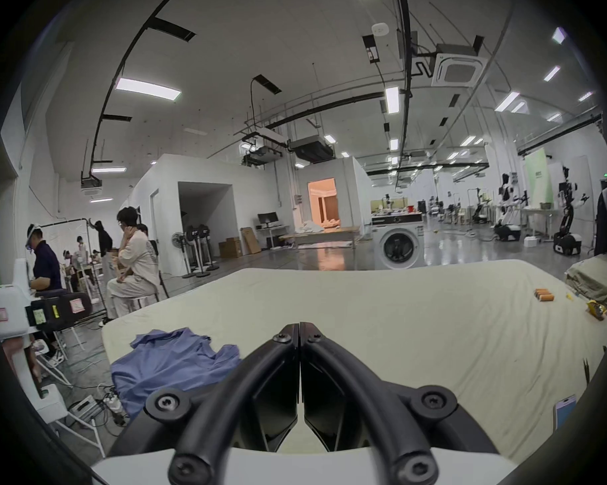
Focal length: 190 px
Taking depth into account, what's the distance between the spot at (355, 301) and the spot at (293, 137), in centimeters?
~754.1 cm.
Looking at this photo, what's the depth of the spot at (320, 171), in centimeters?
~713.2 cm.
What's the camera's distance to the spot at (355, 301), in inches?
~28.0 in.
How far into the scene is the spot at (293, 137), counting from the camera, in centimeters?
~679.9 cm.
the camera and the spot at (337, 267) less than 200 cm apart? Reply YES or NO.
NO.
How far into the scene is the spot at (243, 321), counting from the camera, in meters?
~0.637 m.
